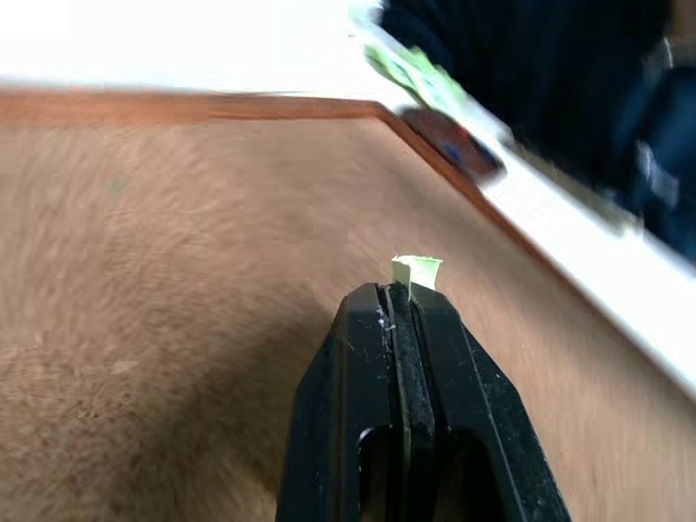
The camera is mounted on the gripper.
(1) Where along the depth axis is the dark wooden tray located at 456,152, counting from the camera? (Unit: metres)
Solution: 0.338m
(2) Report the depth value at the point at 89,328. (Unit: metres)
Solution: 0.106m
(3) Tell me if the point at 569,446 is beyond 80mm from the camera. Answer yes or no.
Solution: yes
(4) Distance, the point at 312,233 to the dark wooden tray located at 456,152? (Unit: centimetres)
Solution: 20.4cm
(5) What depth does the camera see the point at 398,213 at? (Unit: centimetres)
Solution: 22.2cm
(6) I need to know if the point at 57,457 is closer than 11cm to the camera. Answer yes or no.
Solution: yes
